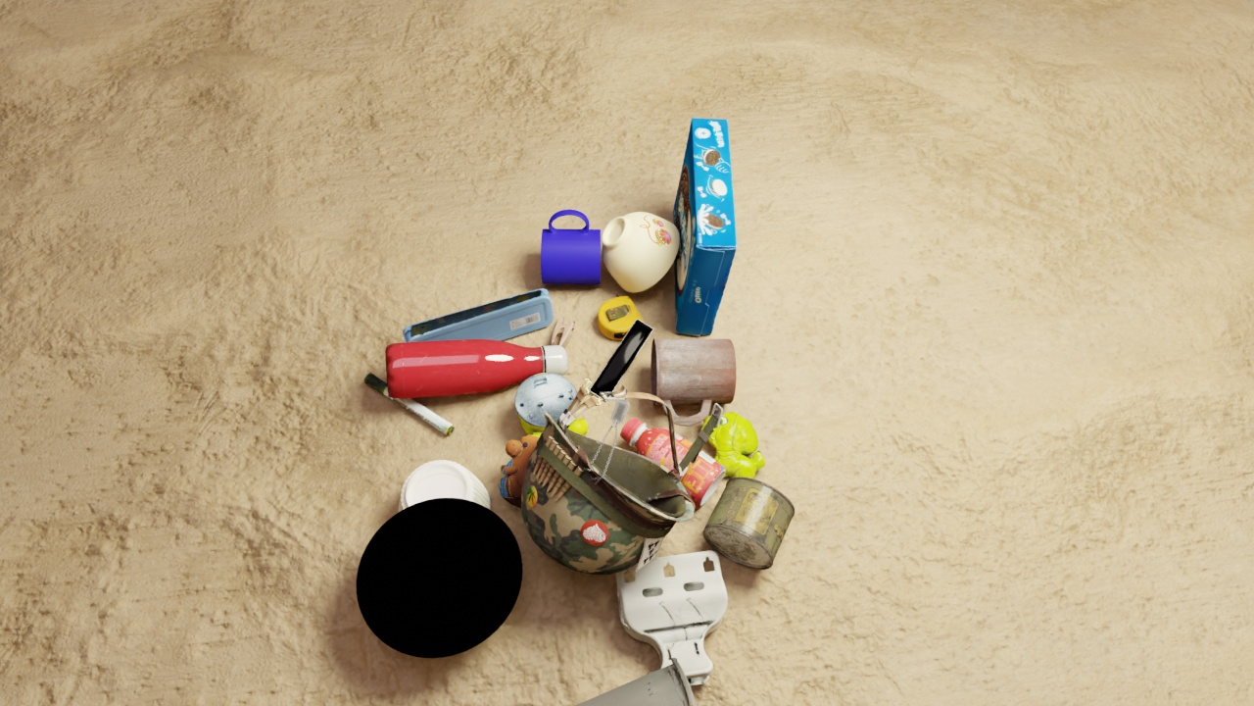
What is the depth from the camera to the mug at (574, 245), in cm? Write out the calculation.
Edges: (570, 209), (570, 285)
Real size across the view ≈ 10.9 cm
Apparent size = 285 − 209 = 76 px
Focal length ≈ 900 px
Distance = focal length × real size / apparent size = 900 × 10.9 / 76 = 129.1 cm
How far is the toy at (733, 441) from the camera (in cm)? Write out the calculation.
Edges: (725, 412), (752, 478)
Real size across the view ≈ 9.2 cm
Apparent size = √((752 − 725)² + (478 − 412)²) = 71 px
Distance = focal length × real size / apparent size = 900 × 9.2 / 71 = 116.6 cm
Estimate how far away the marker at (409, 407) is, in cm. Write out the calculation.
Edges: (366, 376), (452, 432)
Real size across the view ≈ 13.7 cm
Apparent size = √((452 − 366)² + (432 − 376)²) = 103 px
Distance = focal length × real size / apparent size = 900 × 13.7 / 103 = 119.7 cm
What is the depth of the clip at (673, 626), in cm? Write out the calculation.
Edges: (692, 552), (692, 686)
Real size across the view ≈ 15.4 cm
Apparent size = 686 − 552 = 134 px
Distance = focal length × real size / apparent size = 900 × 15.4 / 134 = 103.4 cm
